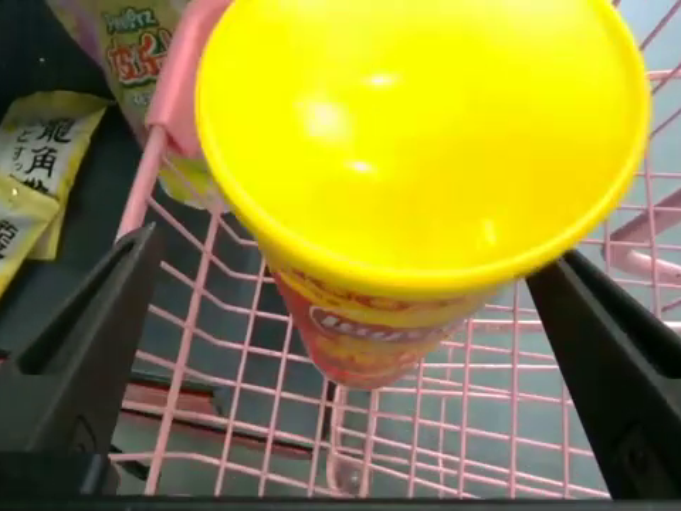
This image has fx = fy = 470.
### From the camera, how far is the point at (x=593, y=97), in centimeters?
about 8.0cm

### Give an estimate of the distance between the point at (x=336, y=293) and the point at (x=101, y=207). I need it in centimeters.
about 45.2cm

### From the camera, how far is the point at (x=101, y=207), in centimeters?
about 45.7cm

